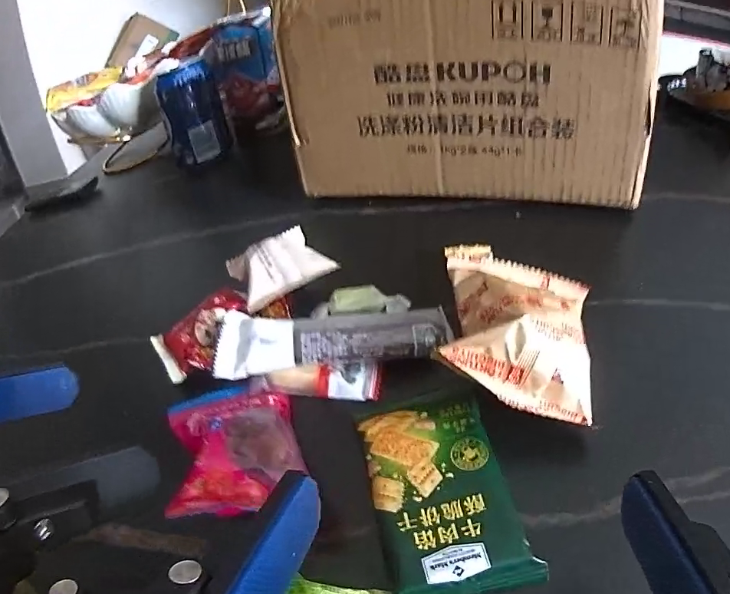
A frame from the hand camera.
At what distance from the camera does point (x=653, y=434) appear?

About 15.7 centimetres.

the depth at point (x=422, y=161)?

Around 29.7 centimetres.

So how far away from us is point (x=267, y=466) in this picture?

It's about 16.1 centimetres away.

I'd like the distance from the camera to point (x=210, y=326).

It's roughly 23.9 centimetres from the lens.

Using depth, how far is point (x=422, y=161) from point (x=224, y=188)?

Just about 20.0 centimetres.

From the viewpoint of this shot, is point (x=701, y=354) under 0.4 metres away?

Yes

